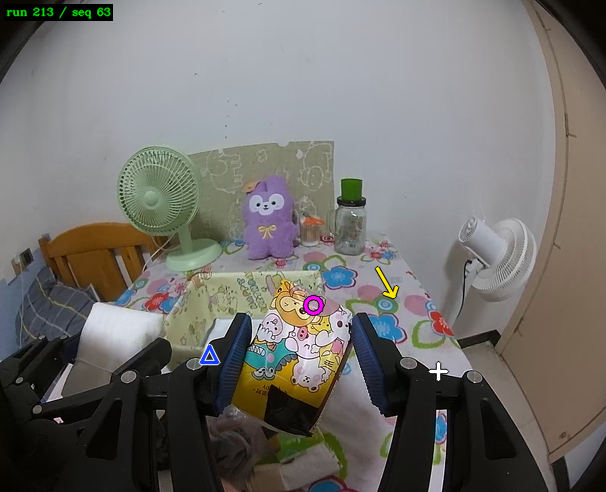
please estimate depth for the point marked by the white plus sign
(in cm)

26.3

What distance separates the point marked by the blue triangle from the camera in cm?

8.0

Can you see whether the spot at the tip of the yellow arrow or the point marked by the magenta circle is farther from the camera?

spot at the tip of the yellow arrow

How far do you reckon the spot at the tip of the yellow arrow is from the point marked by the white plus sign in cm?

18.7

